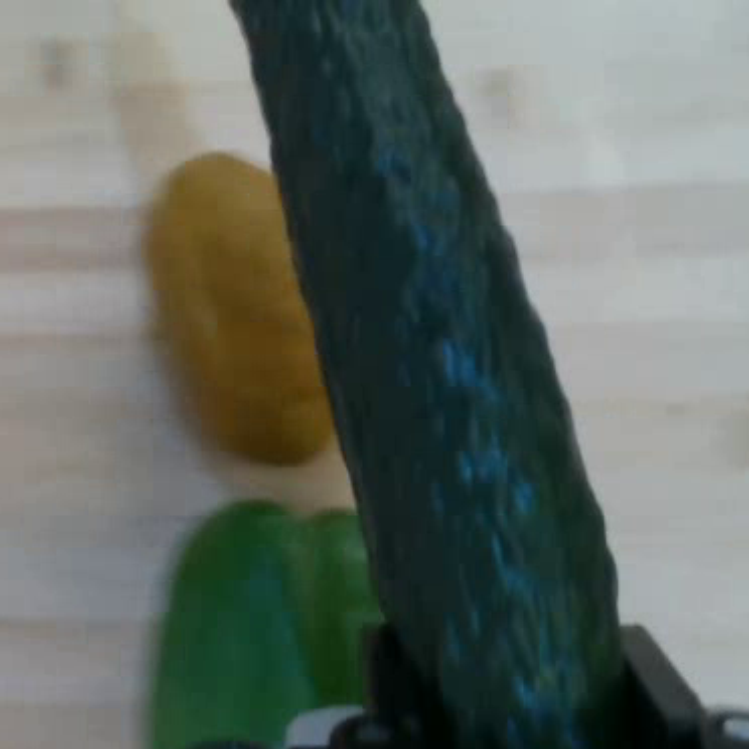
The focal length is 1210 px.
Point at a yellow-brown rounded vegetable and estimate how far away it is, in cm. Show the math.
Location: (234, 317)
Edge pixels: (194, 159), (270, 462)
Apparent size = sqrt((270 - 194)^2 + (462 - 159)^2) = 312 px
Actual size: about 8.6 cm
Distance from the camera = focal length * actual size / apparent size = 1210 * 8.6 / 312 = 33.4 cm
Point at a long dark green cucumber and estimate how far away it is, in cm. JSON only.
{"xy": [494, 574], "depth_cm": 14.9}
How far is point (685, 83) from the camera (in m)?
0.386
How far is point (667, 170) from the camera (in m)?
0.378
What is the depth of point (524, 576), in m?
0.149
